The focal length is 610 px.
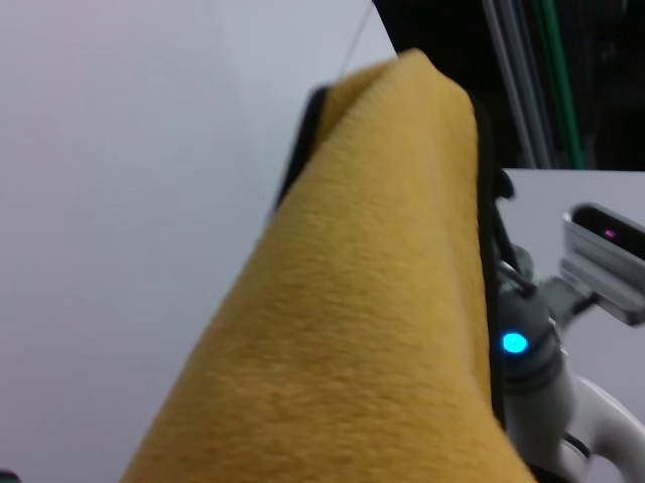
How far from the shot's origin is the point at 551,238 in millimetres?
1010

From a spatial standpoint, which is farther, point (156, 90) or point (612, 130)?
point (612, 130)

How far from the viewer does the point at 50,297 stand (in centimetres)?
48.9

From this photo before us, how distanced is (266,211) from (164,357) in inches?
8.27

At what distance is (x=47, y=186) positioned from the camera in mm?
480

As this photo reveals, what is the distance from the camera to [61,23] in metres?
0.481

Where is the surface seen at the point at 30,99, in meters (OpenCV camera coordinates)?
(-0.213, -0.109, 0.464)

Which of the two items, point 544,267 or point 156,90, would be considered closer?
point 156,90

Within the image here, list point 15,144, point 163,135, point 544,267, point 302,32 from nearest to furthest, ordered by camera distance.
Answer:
1. point 15,144
2. point 163,135
3. point 302,32
4. point 544,267

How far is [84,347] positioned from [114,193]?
13.3cm

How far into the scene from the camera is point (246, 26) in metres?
0.669

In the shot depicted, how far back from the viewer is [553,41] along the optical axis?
73.53 inches

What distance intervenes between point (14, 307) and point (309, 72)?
0.462 metres

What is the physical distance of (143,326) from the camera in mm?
567

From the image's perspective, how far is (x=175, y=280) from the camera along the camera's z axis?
1.955ft

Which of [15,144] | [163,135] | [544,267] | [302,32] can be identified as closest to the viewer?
[15,144]

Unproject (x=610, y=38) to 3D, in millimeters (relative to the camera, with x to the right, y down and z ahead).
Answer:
(1004, -703, 2114)

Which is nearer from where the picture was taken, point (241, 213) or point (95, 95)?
point (95, 95)

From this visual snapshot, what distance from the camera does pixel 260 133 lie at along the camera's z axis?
69.5 cm

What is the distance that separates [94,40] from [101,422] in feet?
1.057

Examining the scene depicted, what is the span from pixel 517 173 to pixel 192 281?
0.719 m

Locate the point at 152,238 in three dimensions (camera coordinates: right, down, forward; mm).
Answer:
(-151, -5, 570)

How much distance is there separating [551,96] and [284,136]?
1449mm
